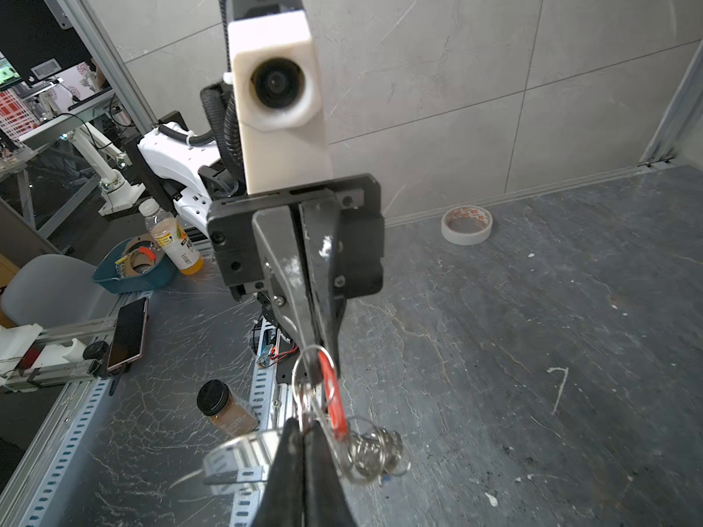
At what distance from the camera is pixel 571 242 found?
591 millimetres

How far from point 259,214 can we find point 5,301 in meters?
1.11

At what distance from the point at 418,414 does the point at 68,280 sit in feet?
3.76

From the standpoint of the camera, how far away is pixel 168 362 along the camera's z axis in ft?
1.81

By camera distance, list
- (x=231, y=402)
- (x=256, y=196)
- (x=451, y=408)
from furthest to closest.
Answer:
(x=451, y=408) → (x=231, y=402) → (x=256, y=196)

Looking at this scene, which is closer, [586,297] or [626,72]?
[586,297]

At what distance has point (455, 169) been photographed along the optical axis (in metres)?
0.72

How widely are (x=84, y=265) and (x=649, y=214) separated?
1.51m

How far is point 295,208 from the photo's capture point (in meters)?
0.16

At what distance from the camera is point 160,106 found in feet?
1.84

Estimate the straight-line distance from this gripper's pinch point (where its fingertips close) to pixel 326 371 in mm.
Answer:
24

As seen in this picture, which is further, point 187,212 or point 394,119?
point 394,119

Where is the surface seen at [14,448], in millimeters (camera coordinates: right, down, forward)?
(-748, 387, 544)

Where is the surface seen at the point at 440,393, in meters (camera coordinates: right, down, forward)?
(0.123, 0.175, 0.449)

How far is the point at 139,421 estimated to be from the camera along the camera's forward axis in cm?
47.9

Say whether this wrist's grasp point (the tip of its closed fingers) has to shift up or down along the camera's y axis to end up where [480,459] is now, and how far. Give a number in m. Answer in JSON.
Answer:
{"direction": "down", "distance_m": 0.175}

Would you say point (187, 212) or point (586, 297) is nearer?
point (187, 212)

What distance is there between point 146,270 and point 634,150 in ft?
3.85

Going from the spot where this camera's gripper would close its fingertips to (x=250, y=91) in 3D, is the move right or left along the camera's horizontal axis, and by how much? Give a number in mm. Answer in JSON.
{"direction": "left", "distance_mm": 25}

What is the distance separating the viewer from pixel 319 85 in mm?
122

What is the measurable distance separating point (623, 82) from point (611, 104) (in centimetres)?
3.6

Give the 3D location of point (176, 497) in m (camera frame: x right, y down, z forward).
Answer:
(-0.256, 0.321, 0.396)

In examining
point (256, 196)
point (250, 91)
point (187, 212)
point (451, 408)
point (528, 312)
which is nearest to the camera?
point (250, 91)

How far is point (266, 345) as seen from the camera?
54.1 cm

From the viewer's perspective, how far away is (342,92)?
1.935 feet

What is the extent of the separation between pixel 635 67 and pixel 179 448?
1.01 m

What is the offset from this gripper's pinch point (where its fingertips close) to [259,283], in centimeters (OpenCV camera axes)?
(-4.5, -3.8, 9.3)
